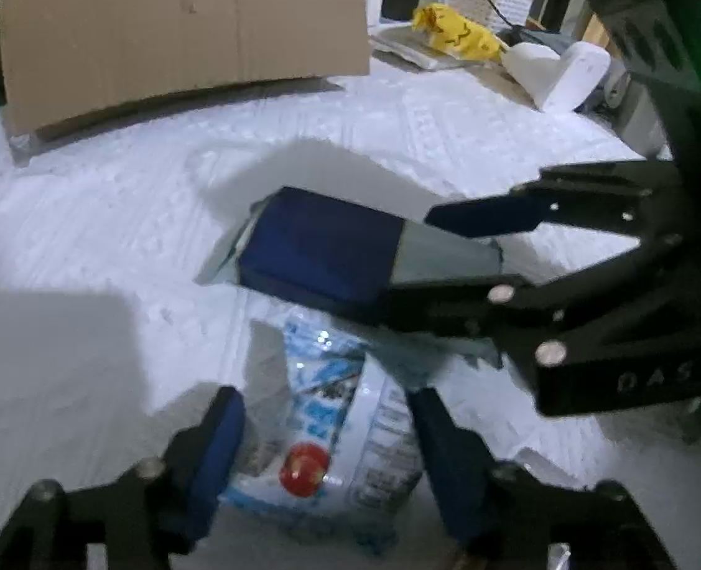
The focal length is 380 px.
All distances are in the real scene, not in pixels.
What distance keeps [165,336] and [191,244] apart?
0.157 ft

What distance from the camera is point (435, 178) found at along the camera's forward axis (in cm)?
22.2

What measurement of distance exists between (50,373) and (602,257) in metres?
0.302

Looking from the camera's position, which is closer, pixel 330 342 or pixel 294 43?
pixel 330 342

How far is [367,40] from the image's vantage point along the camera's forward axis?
9.93 inches

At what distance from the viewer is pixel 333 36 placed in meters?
0.237

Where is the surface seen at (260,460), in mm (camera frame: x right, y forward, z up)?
(-23, 89, -45)

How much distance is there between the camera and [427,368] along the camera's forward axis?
0.142 meters

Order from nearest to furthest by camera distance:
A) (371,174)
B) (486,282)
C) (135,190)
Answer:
1. (486,282)
2. (135,190)
3. (371,174)

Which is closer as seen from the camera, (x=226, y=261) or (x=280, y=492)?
(x=280, y=492)

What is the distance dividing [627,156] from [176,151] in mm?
449

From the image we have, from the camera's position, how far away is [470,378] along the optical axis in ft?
0.468

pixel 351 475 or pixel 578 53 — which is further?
pixel 578 53

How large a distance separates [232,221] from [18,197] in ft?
0.473

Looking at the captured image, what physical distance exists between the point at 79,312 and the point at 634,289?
0.632 ft

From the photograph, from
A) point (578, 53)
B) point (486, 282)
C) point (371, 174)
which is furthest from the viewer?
point (578, 53)

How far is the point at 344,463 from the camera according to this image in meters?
0.088

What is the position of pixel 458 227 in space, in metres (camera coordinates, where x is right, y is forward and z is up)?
(0.050, 0.169, 0.027)

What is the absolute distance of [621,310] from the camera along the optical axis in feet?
0.241

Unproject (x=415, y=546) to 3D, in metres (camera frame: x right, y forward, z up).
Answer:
(0.022, 0.100, -0.083)

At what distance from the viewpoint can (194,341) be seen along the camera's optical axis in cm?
13.2

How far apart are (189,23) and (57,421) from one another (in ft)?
0.748

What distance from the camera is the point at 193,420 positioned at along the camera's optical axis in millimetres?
114
